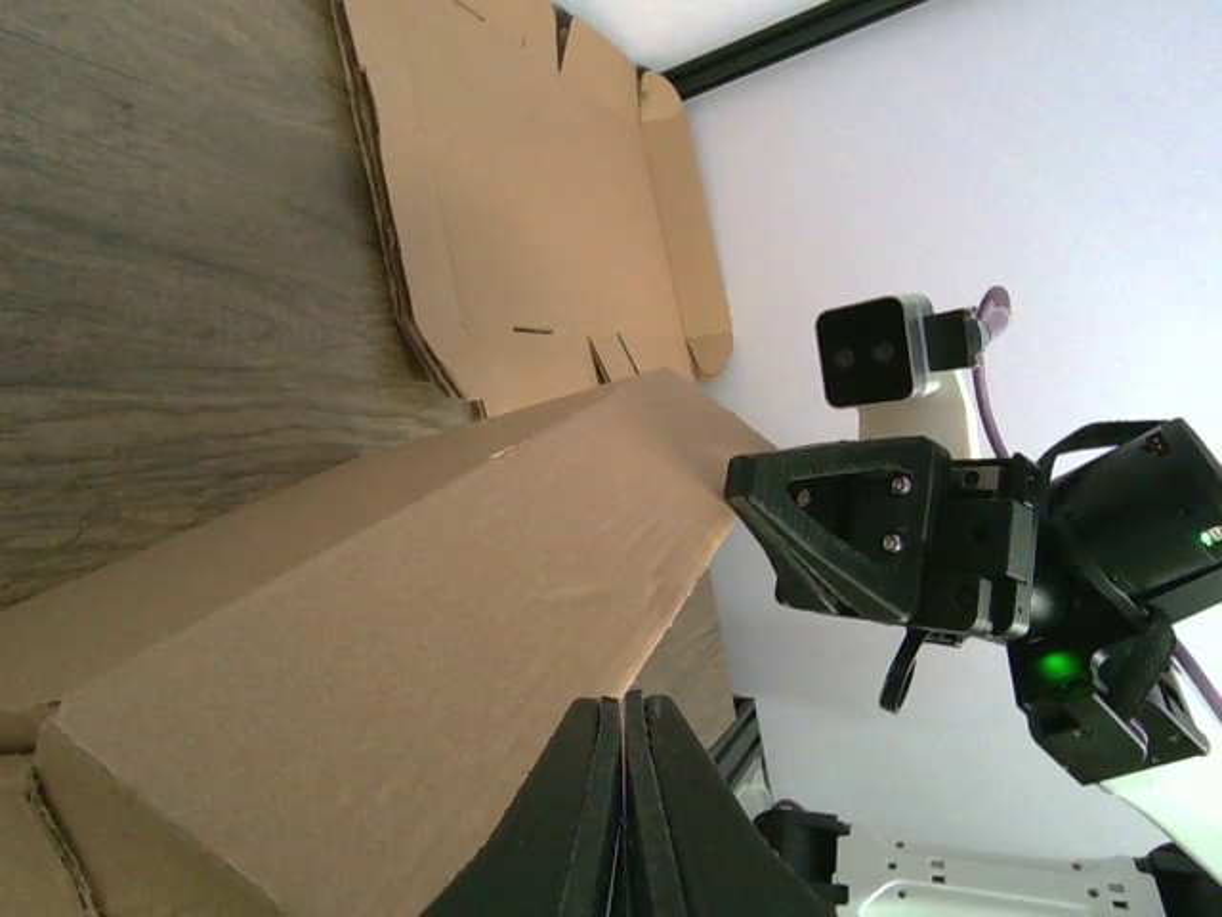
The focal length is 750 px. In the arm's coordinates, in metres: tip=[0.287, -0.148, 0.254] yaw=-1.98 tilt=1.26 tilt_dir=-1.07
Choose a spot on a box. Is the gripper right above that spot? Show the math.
Box: pixel (350, 663)
Where the gripper would land: (382, 748)
Offset right in the picture ≈ 0.001 m
Offset up in the picture ≈ 0.013 m
Picture right, in the arm's axes = (cos(yaw), sin(yaw)) = (cos(-1.98), sin(-1.98)) = (-0.398, -0.917)
Picture up, in the arm's axes = (-sin(yaw), cos(yaw)) = (0.917, -0.398)
Move = offset right × picture right + offset up × picture up = 0.001 × (-0.398, -0.917) + 0.013 × (0.917, -0.398) = (0.012, -0.006) m
Goal = tip + move = (0.287, -0.148) + (0.012, -0.006) = (0.299, -0.154) m
Distance to move = √(0.012² + (-0.006)²) = 0.013 m
Lined up (within 0.02 m)? 0.013 < 0.02, so yes
